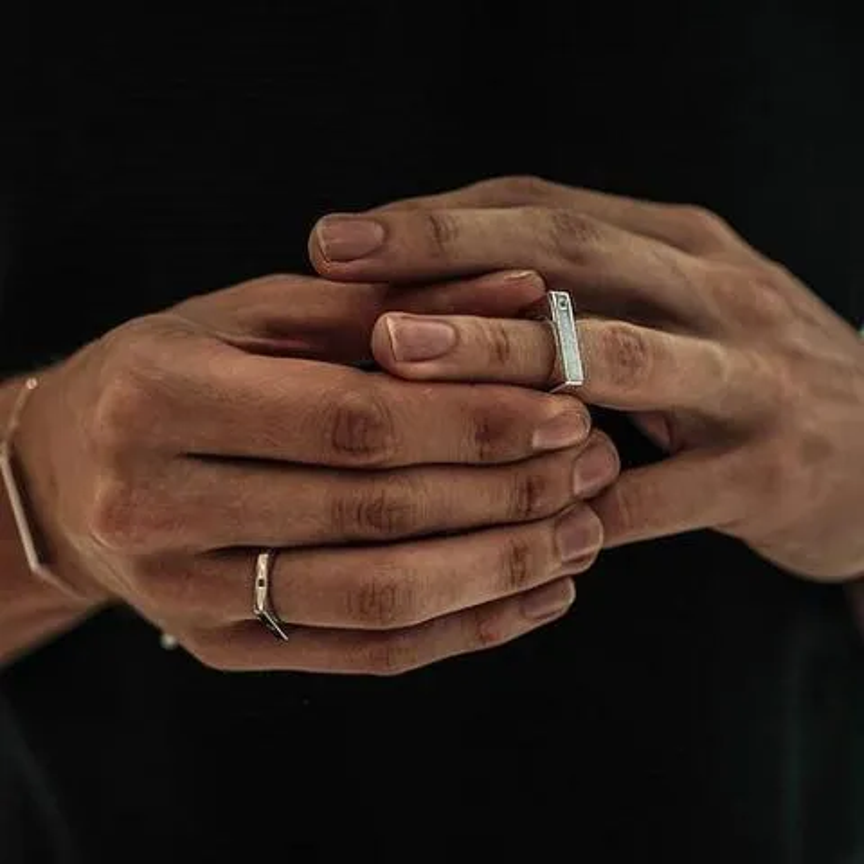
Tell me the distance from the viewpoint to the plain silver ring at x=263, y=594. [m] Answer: I'd estimate 0.499 m.
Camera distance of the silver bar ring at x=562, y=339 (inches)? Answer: Depth: 19.8 in.
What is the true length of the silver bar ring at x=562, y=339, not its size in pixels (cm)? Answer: Best guess, 2.1 cm.
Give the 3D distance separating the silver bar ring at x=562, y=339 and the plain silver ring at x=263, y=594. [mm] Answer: I get 85 mm.
